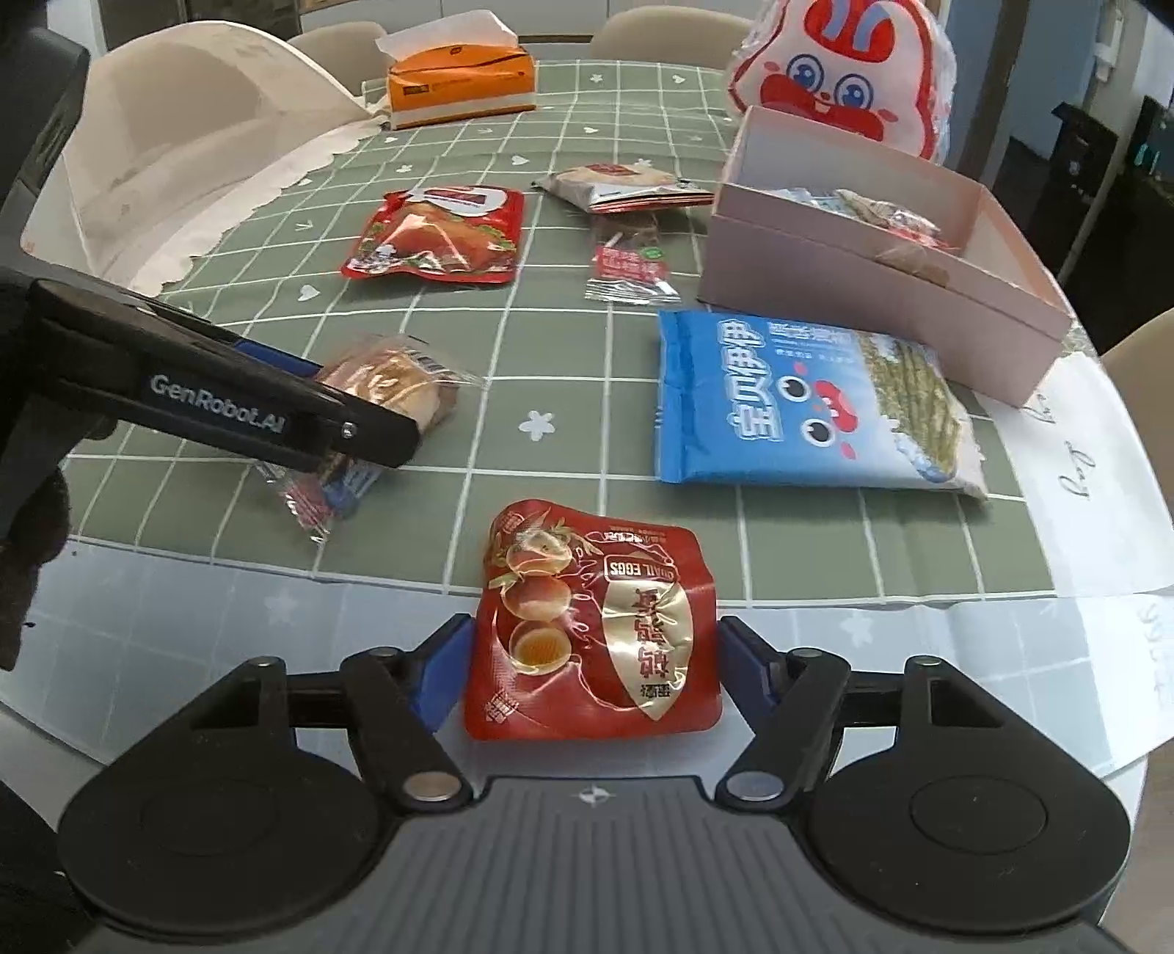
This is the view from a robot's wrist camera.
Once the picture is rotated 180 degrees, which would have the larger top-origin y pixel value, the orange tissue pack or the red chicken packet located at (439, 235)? the orange tissue pack
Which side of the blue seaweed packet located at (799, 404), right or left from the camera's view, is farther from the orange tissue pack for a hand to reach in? right
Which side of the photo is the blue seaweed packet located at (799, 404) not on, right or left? left
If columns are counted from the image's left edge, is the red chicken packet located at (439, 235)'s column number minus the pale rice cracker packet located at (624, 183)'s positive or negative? negative
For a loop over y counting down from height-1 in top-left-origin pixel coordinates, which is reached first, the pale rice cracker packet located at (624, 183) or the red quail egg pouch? the red quail egg pouch
